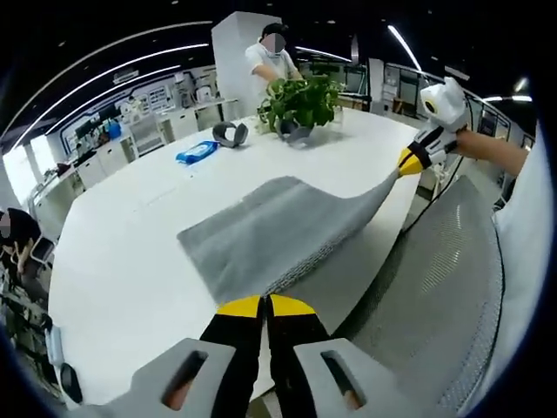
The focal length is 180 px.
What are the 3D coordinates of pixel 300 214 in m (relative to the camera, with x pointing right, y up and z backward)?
(0.061, -0.005, -0.399)

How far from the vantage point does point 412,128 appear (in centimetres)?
111.7

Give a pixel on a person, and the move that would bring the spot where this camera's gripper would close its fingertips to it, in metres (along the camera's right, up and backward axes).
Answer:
(274, 57), offset (0.023, 1.417, -1.080)

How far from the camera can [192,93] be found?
2850 millimetres

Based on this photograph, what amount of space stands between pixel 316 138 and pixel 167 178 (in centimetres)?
65.5

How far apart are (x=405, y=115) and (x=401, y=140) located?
671.8cm

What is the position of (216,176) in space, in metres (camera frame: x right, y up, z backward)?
(-0.179, 0.114, -0.565)

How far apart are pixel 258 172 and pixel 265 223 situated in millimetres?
229

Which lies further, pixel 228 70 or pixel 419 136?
pixel 228 70

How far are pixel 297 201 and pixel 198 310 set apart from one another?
0.311 meters

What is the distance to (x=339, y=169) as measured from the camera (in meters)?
0.550

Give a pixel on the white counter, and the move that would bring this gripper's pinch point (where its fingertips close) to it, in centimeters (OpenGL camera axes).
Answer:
(122, 252), offset (-36.8, -5.0, -21.2)

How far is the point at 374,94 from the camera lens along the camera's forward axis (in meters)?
4.865

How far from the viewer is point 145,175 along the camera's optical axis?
653 mm

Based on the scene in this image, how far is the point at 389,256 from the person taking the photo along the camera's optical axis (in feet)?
0.978

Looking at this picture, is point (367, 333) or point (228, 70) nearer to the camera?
point (367, 333)

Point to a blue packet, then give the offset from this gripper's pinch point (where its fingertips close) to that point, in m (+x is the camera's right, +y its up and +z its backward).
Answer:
[197,151], offset (-0.304, 0.298, -0.568)

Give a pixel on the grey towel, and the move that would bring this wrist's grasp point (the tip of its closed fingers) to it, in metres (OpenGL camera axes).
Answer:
(270,231), offset (-0.002, 0.013, -0.242)

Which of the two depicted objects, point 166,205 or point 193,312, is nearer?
point 193,312

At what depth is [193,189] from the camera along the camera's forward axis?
516mm

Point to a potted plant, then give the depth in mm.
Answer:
(301, 100), 644 mm

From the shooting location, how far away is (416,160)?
0.741ft
